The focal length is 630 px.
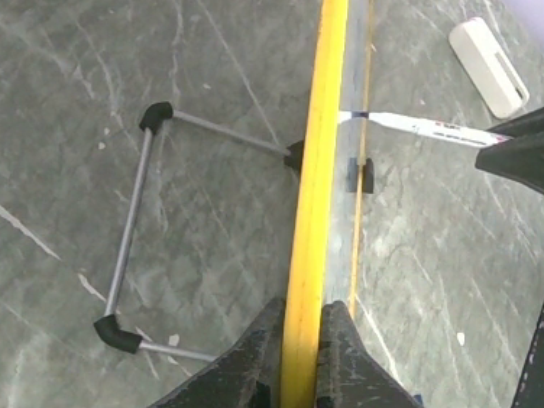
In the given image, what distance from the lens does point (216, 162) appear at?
0.417 meters

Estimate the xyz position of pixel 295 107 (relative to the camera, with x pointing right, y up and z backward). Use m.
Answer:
(0.019, 0.072, -0.475)

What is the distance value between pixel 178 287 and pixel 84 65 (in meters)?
0.145

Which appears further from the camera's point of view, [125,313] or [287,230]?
[287,230]

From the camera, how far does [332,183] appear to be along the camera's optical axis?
5.09 inches

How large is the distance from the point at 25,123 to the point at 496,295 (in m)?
0.393

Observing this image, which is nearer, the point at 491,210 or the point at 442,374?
the point at 442,374

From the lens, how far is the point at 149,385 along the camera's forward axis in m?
0.340

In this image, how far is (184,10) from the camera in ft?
1.478

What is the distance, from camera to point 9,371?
30.7 cm

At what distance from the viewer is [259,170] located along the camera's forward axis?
43.4 cm

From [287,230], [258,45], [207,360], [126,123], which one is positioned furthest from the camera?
[258,45]

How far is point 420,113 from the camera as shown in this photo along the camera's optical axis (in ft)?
1.834

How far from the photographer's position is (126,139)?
389mm

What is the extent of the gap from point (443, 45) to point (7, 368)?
0.495 meters

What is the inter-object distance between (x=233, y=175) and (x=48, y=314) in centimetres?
15.0

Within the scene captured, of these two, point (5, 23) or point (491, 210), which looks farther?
point (491, 210)

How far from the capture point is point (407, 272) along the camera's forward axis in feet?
1.565

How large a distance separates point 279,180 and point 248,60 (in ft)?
0.312

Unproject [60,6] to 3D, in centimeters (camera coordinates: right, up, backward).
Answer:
(-12.7, 11.9, -39.8)

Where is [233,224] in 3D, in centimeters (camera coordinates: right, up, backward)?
(-2.4, -1.4, -40.7)

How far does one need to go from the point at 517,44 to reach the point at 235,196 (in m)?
0.463

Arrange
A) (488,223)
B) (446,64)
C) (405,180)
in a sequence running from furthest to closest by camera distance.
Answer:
(446,64) > (488,223) > (405,180)
